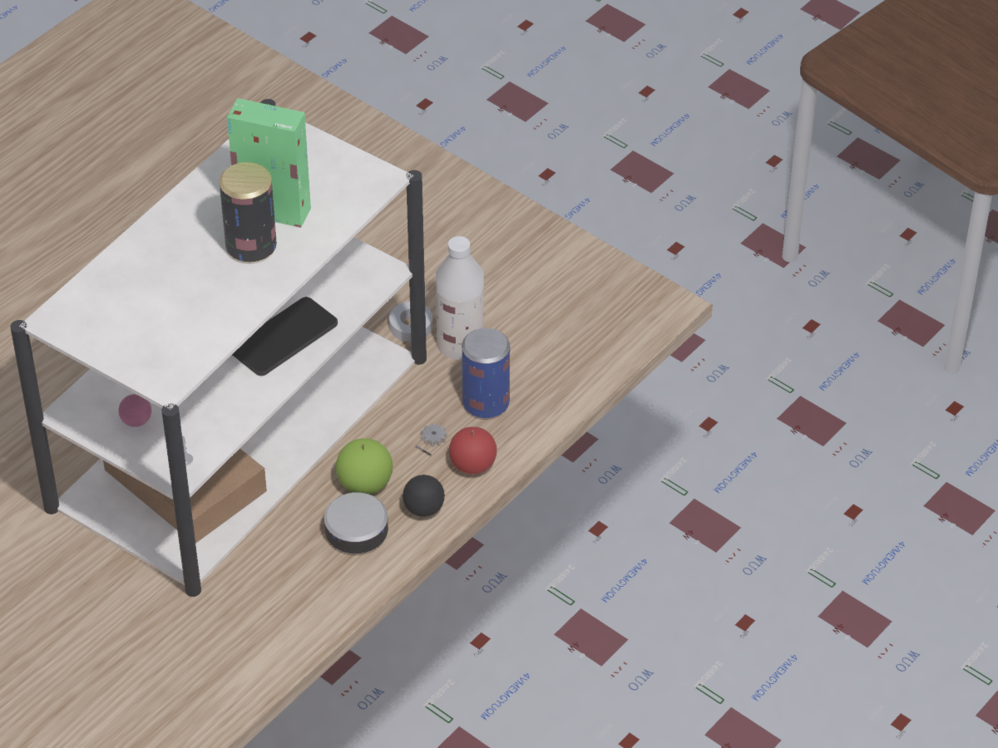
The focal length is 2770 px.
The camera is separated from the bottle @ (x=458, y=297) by 3.8 meters.
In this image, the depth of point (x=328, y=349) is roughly 3.7 meters.
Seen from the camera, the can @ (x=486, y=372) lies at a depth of 3.8 meters.
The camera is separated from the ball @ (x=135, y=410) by 3.6 meters.
